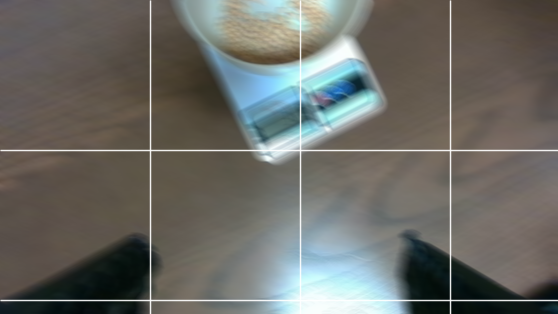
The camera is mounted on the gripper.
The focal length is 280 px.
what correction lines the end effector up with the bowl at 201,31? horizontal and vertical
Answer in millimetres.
Left by 70 millimetres and up by 62 millimetres
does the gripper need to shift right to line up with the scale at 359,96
Yes
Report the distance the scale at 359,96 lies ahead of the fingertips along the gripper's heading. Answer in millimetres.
244 millimetres
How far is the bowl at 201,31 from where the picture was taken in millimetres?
246 millimetres
